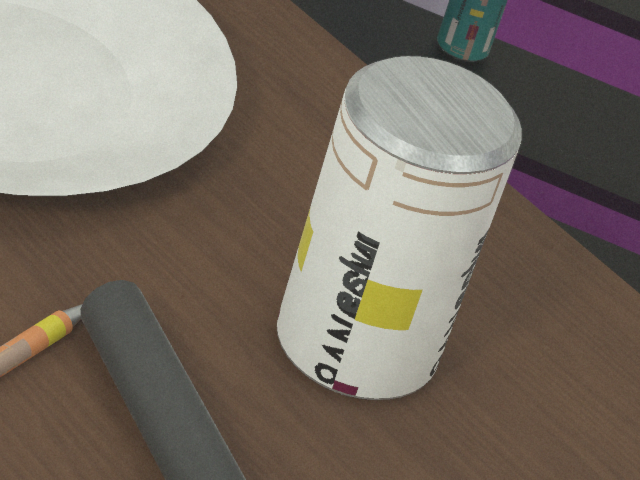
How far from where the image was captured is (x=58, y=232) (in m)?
0.810

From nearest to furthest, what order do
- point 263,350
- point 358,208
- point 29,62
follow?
point 358,208, point 263,350, point 29,62

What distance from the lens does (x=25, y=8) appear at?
91.6 cm

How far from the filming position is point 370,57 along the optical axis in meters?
1.918

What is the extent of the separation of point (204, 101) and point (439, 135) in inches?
7.35

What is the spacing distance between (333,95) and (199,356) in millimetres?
196

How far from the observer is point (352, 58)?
95.4cm

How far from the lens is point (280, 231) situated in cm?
84.3

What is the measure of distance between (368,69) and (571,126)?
1.199 metres

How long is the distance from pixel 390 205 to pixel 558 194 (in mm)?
1460

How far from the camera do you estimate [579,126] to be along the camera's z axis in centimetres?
191.1

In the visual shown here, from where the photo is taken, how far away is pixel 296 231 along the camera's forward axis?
33.30 inches

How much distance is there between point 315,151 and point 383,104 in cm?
17.8

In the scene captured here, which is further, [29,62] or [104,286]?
[29,62]

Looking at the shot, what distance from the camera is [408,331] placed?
2.465 feet

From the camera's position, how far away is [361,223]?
2.374 ft

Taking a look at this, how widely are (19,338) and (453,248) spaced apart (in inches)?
6.45

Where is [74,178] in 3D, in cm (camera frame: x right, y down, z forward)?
(-9.9, -2.5, 81.4)

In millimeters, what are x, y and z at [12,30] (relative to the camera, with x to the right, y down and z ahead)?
(-138, -94, 901)

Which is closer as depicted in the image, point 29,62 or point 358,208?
point 358,208

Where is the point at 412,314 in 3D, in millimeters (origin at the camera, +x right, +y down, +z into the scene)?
(34, 28, 745)

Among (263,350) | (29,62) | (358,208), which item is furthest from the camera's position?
(29,62)
